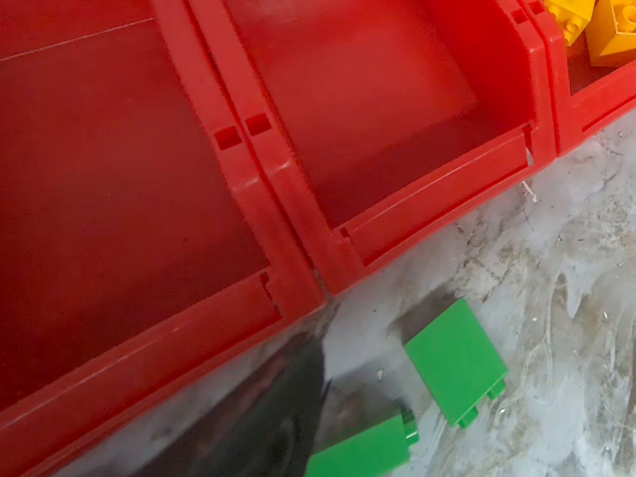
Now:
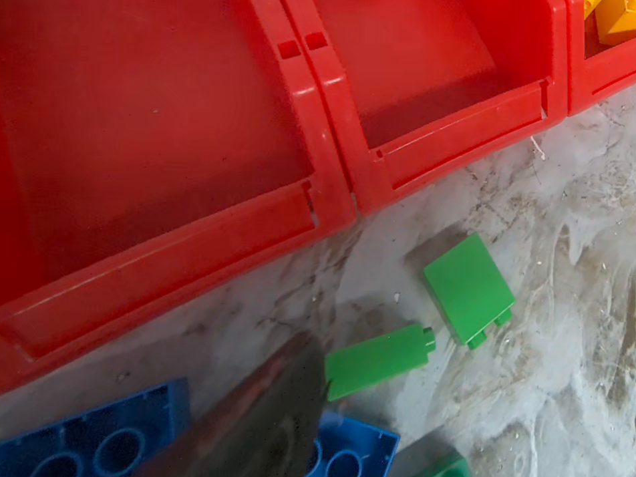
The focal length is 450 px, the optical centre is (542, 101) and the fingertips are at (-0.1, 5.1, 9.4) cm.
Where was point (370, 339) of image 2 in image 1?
[347, 438]
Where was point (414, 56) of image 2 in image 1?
[389, 103]
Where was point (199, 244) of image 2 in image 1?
[153, 354]
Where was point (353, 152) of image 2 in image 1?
[312, 237]
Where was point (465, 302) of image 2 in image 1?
[451, 380]
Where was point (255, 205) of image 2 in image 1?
[208, 306]
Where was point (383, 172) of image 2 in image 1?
[350, 251]
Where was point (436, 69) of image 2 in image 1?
[414, 115]
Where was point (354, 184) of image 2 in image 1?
[318, 269]
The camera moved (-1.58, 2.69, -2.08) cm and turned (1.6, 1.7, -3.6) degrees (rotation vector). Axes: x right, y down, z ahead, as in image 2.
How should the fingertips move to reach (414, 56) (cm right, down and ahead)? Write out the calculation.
Match in image 1: (389, 103)
Lens distortion: small, but non-square pixels can throw off triangulation
Depth ≈ 27.1 cm
Right of the camera ≈ -7.7 cm
Down from the camera ≈ -2.5 cm
From the fingertips = (right, down, depth) - fingertips = (-7.7, -2.5, 27.1) - (-0.1, 5.1, 9.4) = (-7.6, -7.6, 17.7) cm
Is that point where the fingertips would close? no
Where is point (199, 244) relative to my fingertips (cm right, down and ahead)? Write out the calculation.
Match in image 1: (153, 354)
Lens distortion: small
Corrected for the turn = (153, 354) rotated by (-1.6, -1.7, 3.6) degrees = (106, 351)
Disparity in y = 351 - 244 = 107 px
Pixels from centre = 351 - 101 = 250 px
Depth = (focal length * move down - pixels from centre * move ahead) / disparity = (450 * 2.69 - 250 * (-2.08)) / 107 = (1210.5 - (-520)) / 107 = 1730.5 / 107 = 16.2 cm
Right of the camera ≈ -12.4 cm
Down from the camera ≈ 4.8 cm
From the fingertips = (right, down, depth) - fingertips = (-12.4, 4.8, 16.2) - (-0.1, 5.1, 9.4) = (-12.3, -0.3, 6.8) cm
Is that point where the fingertips would close? no
